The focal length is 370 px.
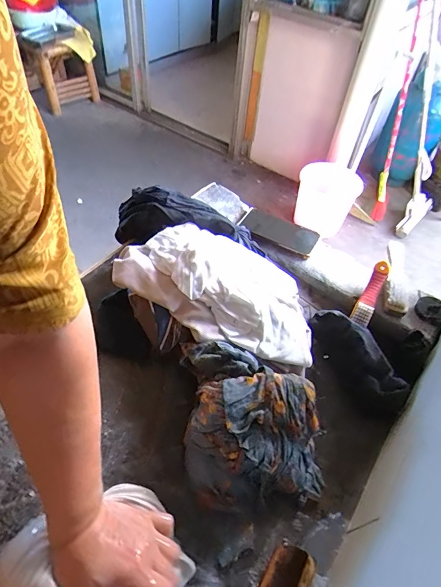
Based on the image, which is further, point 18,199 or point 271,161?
point 271,161

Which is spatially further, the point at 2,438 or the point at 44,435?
the point at 2,438

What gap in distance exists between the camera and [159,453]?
1.521 ft

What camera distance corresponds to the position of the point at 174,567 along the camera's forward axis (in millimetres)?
368

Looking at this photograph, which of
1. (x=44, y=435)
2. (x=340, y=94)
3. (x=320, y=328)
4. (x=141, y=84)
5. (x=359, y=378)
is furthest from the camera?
(x=141, y=84)

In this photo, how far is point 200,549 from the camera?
417 millimetres

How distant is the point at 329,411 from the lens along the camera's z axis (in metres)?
0.56

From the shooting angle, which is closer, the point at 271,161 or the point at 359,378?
the point at 359,378

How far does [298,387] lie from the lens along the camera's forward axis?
1.511 ft

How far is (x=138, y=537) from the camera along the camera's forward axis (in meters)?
0.37

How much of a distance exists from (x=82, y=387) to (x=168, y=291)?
0.694ft

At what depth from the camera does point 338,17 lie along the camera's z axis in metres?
1.69

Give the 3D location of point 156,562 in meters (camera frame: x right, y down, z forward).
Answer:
(-0.062, 0.260, 0.362)

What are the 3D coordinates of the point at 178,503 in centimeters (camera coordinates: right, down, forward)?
(-4.9, 24.4, 43.5)

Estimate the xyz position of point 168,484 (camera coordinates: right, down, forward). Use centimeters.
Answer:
(-6.2, 22.7, 44.4)

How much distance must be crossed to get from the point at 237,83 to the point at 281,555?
7.265 feet

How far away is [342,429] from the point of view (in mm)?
533

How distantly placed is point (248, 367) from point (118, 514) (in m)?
0.21

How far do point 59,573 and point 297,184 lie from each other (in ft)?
7.05

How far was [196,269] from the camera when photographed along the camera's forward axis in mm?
497

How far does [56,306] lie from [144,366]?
271 millimetres

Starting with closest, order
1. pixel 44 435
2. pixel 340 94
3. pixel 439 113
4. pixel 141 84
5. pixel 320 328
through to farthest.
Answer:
pixel 44 435
pixel 320 328
pixel 340 94
pixel 439 113
pixel 141 84

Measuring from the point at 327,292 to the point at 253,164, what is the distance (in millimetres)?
1941
